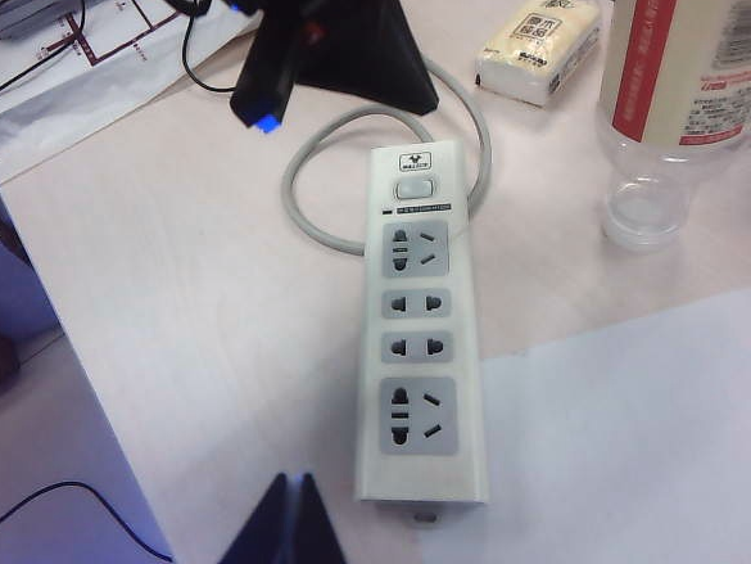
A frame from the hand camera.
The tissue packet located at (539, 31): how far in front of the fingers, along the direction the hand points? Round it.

~35cm.

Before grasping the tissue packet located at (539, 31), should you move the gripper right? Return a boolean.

True

